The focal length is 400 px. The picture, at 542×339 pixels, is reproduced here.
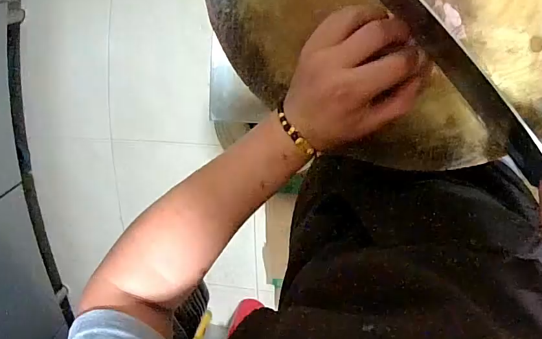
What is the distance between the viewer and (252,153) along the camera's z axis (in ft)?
1.07

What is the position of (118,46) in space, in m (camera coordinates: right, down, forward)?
(-0.584, -0.448, 1.344)

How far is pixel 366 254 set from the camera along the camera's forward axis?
290 millimetres

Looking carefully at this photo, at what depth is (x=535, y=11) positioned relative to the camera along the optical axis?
0.28 m

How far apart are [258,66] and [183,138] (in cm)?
124.6

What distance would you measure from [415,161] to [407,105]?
8.7 centimetres

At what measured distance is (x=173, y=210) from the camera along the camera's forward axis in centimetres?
31.6

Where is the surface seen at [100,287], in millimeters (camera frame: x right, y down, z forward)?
(-140, 84, 285)

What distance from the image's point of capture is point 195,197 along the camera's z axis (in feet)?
1.05

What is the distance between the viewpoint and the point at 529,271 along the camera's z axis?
230 millimetres

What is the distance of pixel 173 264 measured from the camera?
1.003 feet

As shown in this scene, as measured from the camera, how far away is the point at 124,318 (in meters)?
0.27

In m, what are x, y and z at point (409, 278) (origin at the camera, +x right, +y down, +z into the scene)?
(0.089, 0.071, 0.241)

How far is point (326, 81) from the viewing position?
28.5cm
